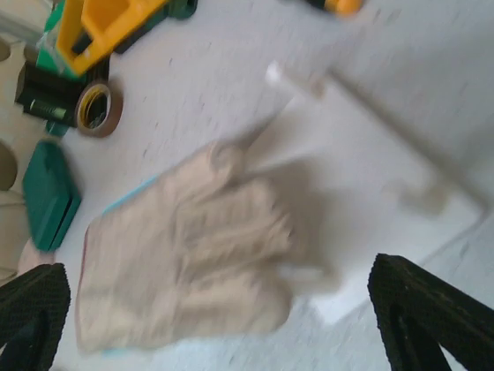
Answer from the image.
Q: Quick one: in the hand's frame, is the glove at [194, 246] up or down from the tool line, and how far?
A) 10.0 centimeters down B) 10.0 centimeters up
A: A)
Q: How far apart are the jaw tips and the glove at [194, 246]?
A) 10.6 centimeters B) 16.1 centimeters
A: B)
